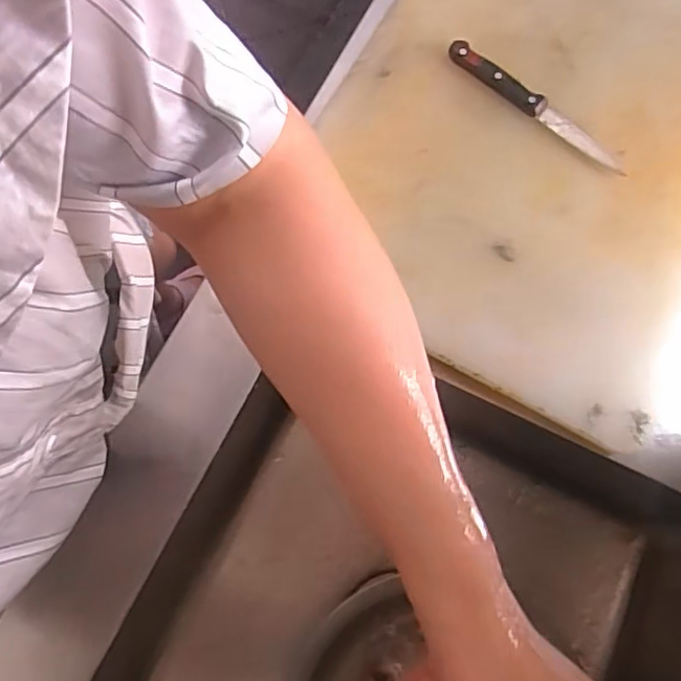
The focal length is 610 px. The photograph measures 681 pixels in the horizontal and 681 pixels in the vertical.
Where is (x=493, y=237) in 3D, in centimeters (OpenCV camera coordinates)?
(12.3, -8.3, 47.8)

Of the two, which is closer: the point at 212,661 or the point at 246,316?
the point at 246,316

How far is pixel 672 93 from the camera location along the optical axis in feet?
1.659

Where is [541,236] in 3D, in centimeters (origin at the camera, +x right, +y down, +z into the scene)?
(16.0, -8.3, 47.5)

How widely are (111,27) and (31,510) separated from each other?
212 mm

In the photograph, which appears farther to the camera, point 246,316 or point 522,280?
point 522,280

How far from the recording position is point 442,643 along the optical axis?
24.2 centimetres

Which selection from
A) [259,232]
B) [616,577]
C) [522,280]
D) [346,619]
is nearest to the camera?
[259,232]

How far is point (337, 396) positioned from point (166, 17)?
149mm

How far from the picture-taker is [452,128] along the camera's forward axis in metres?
0.503

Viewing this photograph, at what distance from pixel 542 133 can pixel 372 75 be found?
0.512 feet

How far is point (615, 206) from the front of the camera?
0.478 m

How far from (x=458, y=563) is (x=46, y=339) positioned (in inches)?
6.69

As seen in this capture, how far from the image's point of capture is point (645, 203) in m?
0.483

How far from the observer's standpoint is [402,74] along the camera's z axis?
1.715ft

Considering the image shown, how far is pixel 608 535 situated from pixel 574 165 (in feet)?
1.260

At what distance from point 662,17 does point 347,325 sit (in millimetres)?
498

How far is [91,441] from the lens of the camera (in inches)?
11.95

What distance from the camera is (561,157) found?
48.7cm

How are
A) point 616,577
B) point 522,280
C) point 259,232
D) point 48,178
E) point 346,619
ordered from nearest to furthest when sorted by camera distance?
1. point 48,178
2. point 259,232
3. point 522,280
4. point 346,619
5. point 616,577

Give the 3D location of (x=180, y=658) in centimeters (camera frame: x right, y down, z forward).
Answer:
(-15.2, 30.5, 61.7)

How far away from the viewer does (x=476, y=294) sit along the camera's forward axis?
46.7cm
